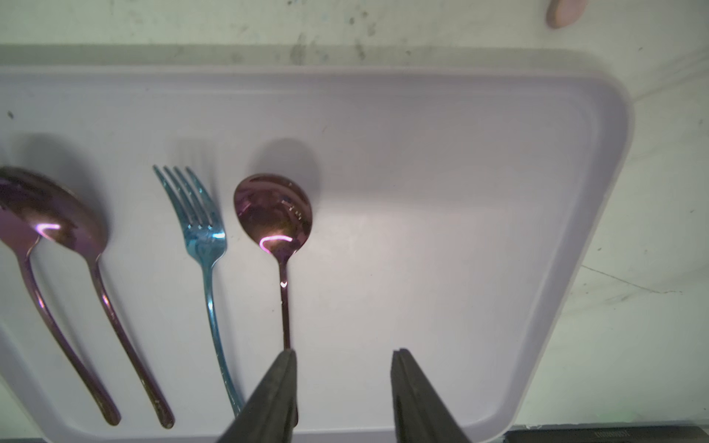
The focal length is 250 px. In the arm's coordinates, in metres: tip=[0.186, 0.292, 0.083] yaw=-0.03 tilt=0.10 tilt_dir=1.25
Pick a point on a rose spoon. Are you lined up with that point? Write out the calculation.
Rose spoon: at (273, 211)
Going straight down, the gripper lands at: (346, 267)
Offset right in the image ≈ -0.039 m
Offset up in the image ≈ 0.039 m
Image right, in the arm's axes = (cos(yaw), sin(yaw)) = (cos(-0.03), sin(-0.03)) = (1.000, -0.030)
Image up, in the arm's axes = (-sin(yaw), cos(yaw)) = (0.030, 1.000)
Move = offset right · image right + offset up · image up = -0.039 · (1.000, -0.030) + 0.039 · (0.030, 1.000) = (-0.038, 0.040) m
Target = tip + move = (0.186, 0.292) + (-0.038, 0.040) = (0.148, 0.332) m
Length of the move = √((-0.038)² + 0.040²) = 0.055 m
Lined up (within 0.02 m)? 0.055 ≥ 0.02, so no
